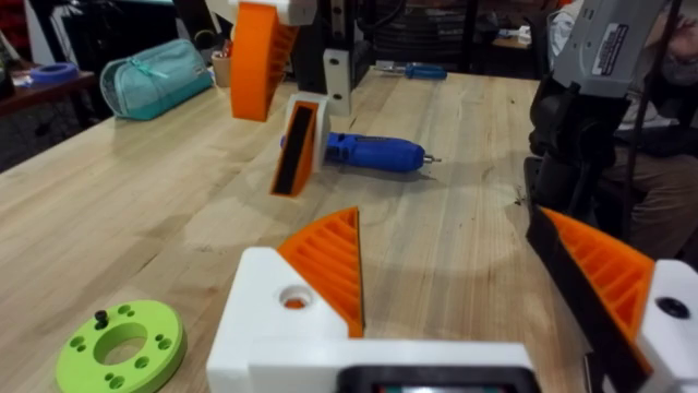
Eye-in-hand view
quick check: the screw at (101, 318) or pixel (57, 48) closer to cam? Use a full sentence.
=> Between pixel (57, 48) and the screw at (101, 318), the nearer to the camera turns out to be the screw at (101, 318).
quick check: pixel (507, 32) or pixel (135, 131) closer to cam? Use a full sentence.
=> Between pixel (135, 131) and pixel (507, 32), the nearer to the camera turns out to be pixel (135, 131).
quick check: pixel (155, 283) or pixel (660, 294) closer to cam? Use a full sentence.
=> Between pixel (660, 294) and pixel (155, 283), the nearer to the camera turns out to be pixel (660, 294).
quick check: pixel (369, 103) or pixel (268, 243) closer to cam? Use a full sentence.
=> Between pixel (268, 243) and pixel (369, 103), the nearer to the camera turns out to be pixel (268, 243).
